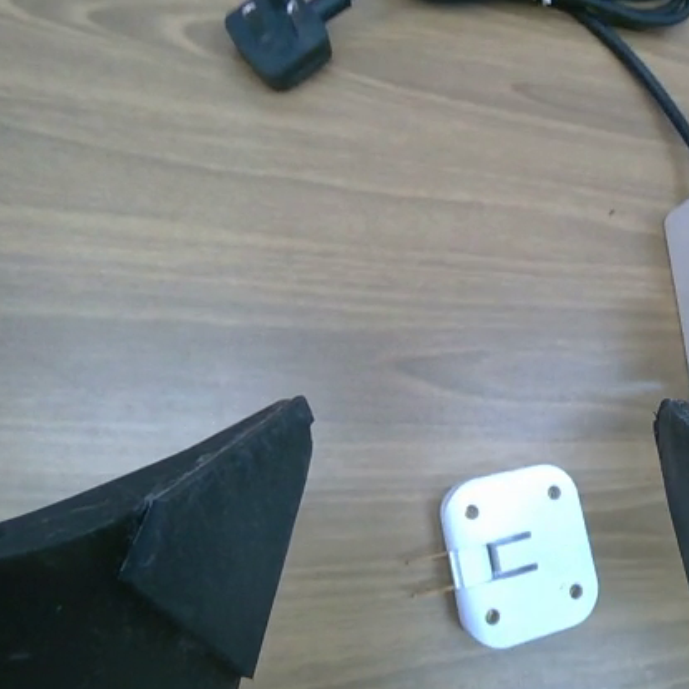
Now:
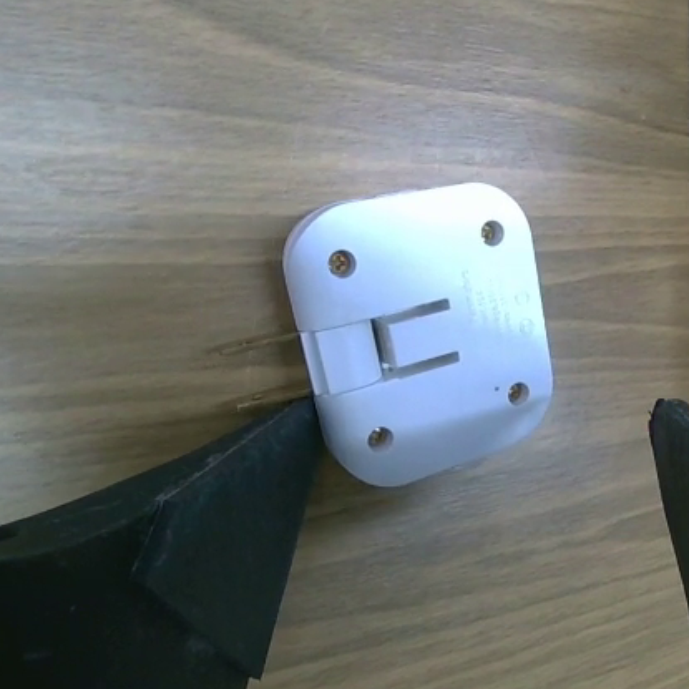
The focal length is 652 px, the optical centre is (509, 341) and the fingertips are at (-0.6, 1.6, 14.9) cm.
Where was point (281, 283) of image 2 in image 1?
[439, 523]
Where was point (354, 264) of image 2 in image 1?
[478, 512]
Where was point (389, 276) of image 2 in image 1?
[497, 519]
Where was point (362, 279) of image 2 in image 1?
[482, 521]
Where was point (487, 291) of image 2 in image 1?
[553, 527]
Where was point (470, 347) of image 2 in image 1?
[544, 561]
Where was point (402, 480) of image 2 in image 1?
[507, 644]
